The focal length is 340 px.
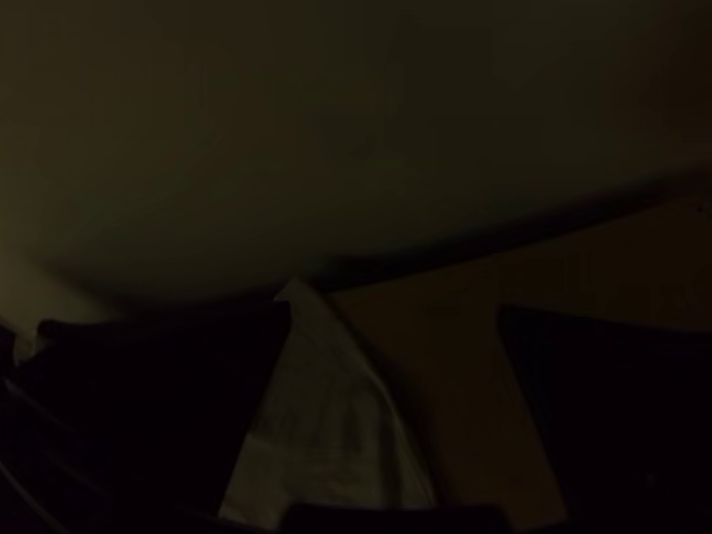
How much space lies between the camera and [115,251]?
326 mm

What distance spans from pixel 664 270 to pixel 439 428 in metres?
0.239

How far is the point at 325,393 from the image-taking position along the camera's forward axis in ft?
0.978

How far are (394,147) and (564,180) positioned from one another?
165 millimetres

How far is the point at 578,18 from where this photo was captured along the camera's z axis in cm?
12.5

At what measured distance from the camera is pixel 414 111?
19.6cm

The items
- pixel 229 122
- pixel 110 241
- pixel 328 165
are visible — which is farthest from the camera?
pixel 110 241

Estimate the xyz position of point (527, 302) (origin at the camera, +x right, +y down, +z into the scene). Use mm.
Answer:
(142, 33, 258)

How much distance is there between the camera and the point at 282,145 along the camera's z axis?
21.7 centimetres

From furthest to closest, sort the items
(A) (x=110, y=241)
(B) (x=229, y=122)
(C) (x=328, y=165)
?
(A) (x=110, y=241) > (C) (x=328, y=165) > (B) (x=229, y=122)

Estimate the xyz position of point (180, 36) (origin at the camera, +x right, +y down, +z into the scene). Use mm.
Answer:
(-102, -121, 136)

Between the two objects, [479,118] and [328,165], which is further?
[328,165]

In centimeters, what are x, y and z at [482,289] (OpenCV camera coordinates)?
(10.8, 2.1, 28.0)

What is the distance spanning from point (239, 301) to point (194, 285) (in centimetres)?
6.5

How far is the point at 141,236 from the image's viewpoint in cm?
30.3

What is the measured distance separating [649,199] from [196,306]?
59.8 cm

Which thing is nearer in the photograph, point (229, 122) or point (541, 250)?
point (229, 122)

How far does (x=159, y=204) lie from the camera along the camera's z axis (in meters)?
0.261

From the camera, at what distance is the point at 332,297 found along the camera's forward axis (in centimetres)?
34.0

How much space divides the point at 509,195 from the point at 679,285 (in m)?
0.186

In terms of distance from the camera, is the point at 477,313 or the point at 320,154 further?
the point at 477,313

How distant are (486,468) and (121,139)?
1.202ft

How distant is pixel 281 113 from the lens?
0.193 meters
